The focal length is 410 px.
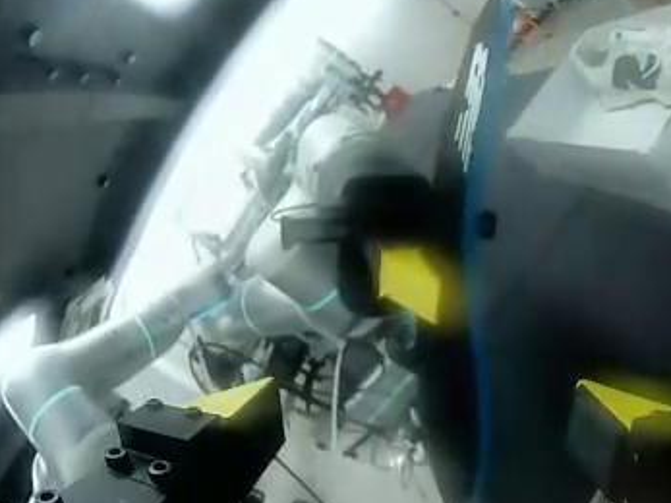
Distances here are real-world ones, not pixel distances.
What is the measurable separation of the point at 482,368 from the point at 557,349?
13.14 inches

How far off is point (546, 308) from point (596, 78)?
0.384m

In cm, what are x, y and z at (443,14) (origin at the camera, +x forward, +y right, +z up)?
(405.9, 112.6, 276.3)

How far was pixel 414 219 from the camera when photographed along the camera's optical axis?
0.255m

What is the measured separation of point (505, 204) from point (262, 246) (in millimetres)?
498

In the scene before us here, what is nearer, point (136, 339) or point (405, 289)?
point (405, 289)

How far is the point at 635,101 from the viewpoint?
1.547 feet

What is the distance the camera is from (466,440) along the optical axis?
6.19 inches

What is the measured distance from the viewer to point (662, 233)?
0.335m

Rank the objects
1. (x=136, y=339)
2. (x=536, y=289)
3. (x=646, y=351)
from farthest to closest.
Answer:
(x=136, y=339) > (x=536, y=289) > (x=646, y=351)

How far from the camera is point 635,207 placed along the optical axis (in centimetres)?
39.4

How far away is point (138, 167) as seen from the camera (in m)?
4.316

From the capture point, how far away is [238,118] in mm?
4178

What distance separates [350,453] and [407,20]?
434.6 centimetres

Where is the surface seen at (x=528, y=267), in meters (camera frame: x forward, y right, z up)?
(0.546, 0.278, -0.025)

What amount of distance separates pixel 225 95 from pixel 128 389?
4055 mm

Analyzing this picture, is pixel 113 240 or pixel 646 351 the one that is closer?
pixel 646 351

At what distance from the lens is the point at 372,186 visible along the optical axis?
0.264 m

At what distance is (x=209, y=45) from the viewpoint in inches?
157.25

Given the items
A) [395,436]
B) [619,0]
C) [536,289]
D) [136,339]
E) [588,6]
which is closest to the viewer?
[536,289]

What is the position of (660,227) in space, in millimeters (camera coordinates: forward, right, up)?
(342, 350, 25)

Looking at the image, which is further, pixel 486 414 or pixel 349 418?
pixel 349 418
